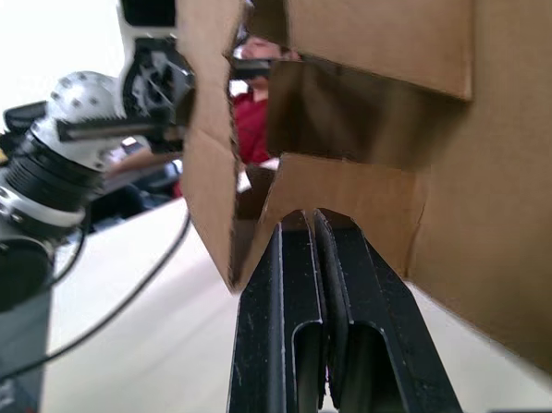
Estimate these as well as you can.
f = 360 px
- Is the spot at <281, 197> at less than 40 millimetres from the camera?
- No
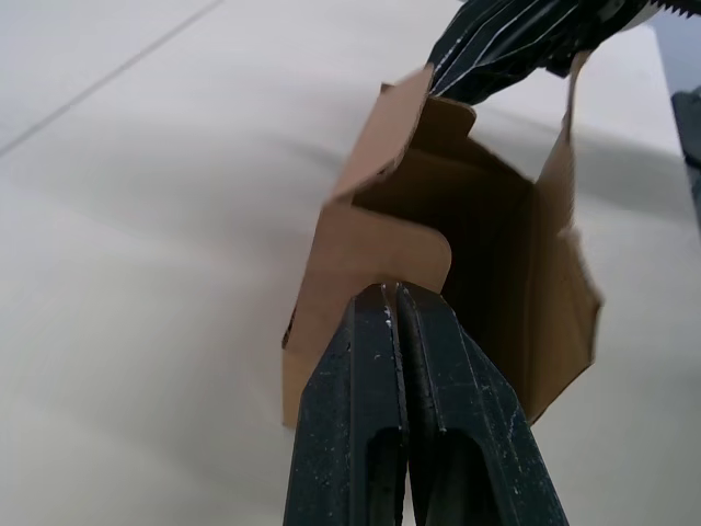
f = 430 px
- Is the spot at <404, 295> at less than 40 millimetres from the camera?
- No
